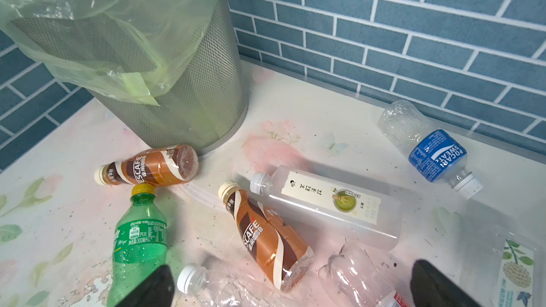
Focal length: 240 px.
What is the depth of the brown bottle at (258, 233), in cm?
28.8
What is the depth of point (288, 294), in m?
0.312
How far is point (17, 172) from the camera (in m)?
0.451
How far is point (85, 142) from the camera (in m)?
0.478
